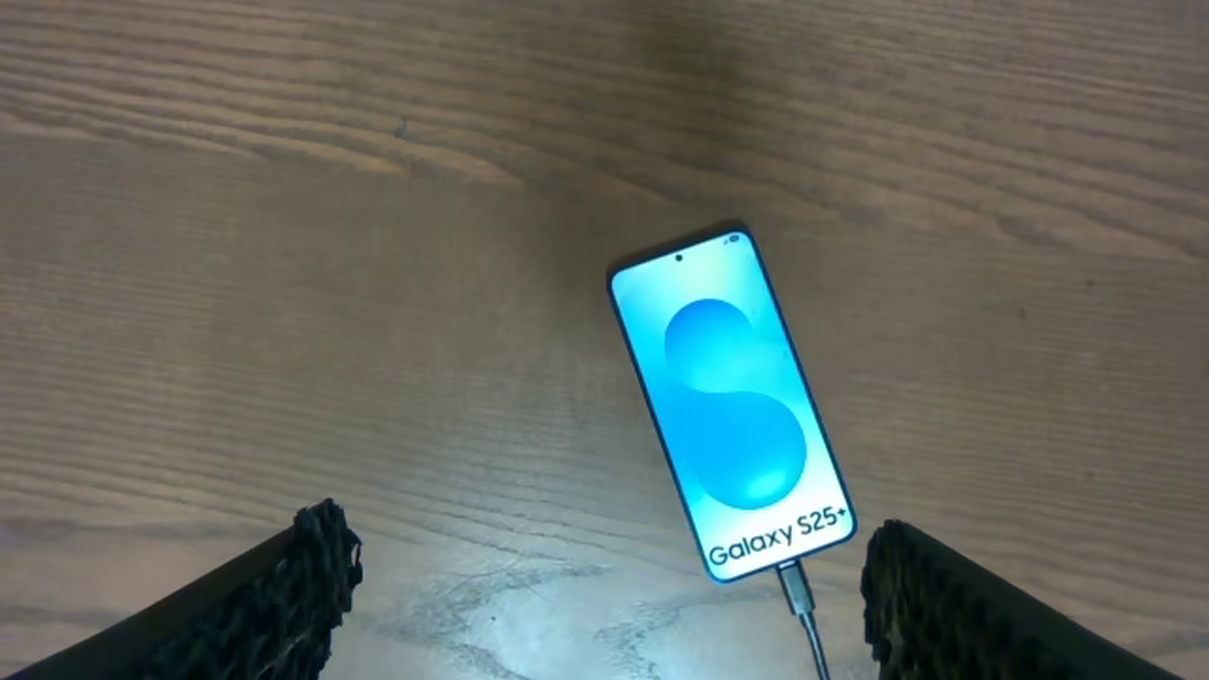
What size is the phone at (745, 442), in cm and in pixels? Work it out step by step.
True size ≈ 16.0 cm
Edge pixels: (674, 243), (787, 560)
Apparent size = √((787 − 674)² + (560 − 243)²) = 337 px
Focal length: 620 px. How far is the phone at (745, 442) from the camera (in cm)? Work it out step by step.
Depth = focal length × true size / apparent size = 620 × 16.0 / 337 = 29.4 cm
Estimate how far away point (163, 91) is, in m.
0.313
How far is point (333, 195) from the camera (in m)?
0.308
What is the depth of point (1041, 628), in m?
0.064
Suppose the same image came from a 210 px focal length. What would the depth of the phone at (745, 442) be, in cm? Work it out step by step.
Depth = focal length × true size / apparent size = 210 × 16.0 / 337 = 10.0 cm
